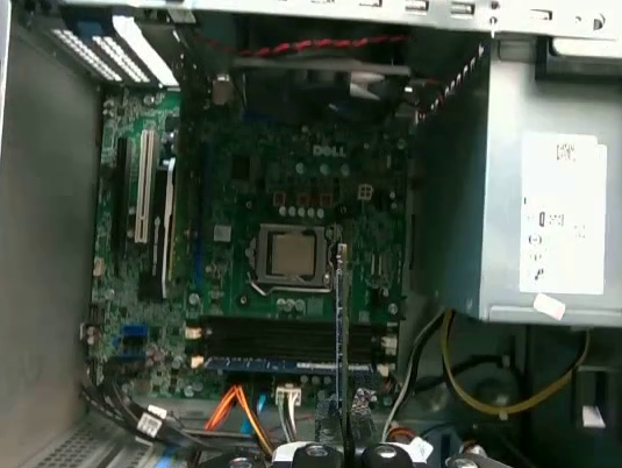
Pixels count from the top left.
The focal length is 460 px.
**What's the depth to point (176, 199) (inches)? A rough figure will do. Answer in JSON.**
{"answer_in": 12}

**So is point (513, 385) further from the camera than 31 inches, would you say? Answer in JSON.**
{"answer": false}

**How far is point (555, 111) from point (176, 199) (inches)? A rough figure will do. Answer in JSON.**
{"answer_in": 9}

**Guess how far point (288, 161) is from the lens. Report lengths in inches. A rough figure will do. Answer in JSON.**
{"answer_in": 14}

